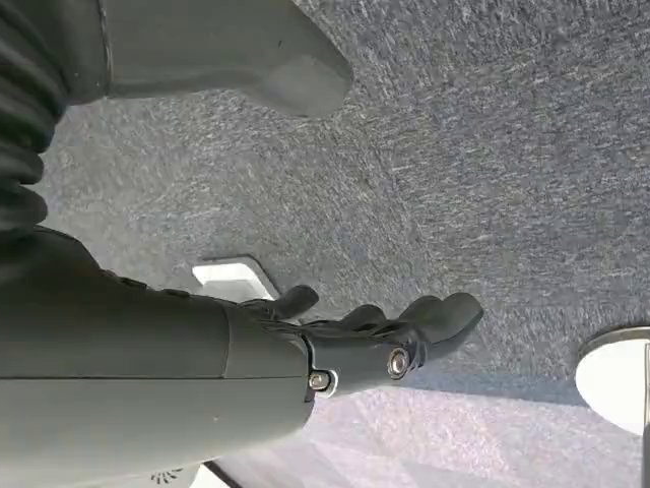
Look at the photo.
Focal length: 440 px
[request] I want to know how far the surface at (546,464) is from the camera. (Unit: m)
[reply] roughly 1.214 metres
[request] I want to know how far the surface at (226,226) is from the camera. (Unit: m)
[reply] roughly 1.141 metres
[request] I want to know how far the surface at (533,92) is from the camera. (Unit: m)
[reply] roughly 0.592 metres
